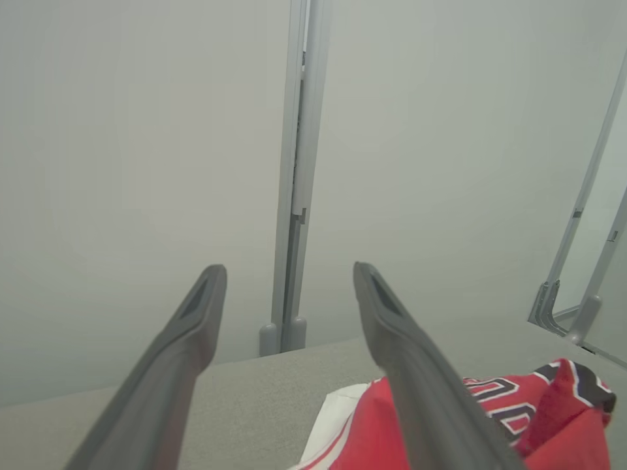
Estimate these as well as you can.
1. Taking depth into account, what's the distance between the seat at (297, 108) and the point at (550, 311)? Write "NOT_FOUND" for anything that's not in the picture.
NOT_FOUND
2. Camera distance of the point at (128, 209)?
48.0 centimeters
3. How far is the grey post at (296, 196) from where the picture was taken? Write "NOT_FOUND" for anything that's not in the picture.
62.9 centimeters
